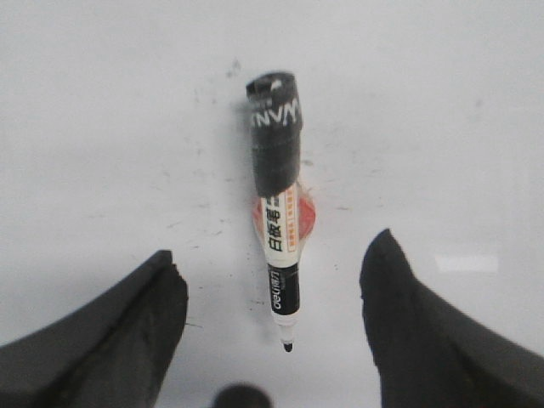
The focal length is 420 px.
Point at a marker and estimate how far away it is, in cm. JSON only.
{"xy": [284, 212], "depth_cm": 17.4}
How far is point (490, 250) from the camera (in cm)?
21.0
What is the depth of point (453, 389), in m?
0.069
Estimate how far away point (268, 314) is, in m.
0.240
